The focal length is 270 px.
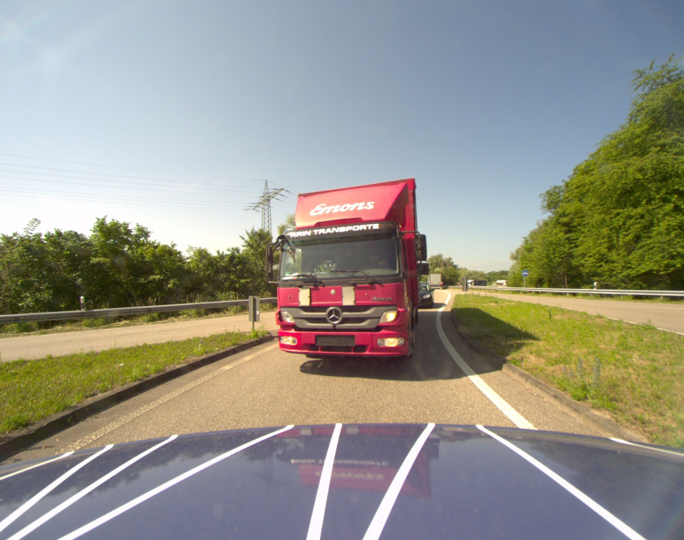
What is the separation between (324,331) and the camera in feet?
14.3

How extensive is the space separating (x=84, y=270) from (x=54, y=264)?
189 centimetres

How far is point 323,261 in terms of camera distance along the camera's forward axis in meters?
5.91

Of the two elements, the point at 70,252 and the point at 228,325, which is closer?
the point at 228,325

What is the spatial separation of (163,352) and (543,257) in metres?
37.7

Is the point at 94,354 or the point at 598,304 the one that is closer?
the point at 94,354

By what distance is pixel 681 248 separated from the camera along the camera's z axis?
64.4 ft

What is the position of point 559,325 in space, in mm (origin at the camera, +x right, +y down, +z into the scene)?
(6390, 1640, 8030)

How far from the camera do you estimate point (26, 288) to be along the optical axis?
1523 centimetres

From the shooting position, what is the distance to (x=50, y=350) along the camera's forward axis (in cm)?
786

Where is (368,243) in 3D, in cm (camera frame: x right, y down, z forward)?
(41, -40, 423)

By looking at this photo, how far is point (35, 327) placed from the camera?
10.3m

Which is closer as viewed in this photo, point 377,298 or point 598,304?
point 377,298

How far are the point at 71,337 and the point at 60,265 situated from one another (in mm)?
8000

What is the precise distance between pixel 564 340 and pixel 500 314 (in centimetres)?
533

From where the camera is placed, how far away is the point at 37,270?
15.6 m

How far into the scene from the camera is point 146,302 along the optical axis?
18811mm

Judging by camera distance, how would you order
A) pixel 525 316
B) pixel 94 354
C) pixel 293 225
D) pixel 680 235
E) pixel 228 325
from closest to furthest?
pixel 293 225
pixel 94 354
pixel 525 316
pixel 228 325
pixel 680 235

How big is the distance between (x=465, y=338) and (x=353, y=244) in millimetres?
4657

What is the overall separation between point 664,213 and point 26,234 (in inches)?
1573

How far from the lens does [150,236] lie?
17.5m

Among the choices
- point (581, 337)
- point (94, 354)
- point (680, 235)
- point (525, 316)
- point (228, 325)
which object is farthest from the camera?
point (680, 235)

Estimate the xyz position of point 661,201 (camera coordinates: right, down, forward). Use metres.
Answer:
(27.20, -5.74, 24.00)
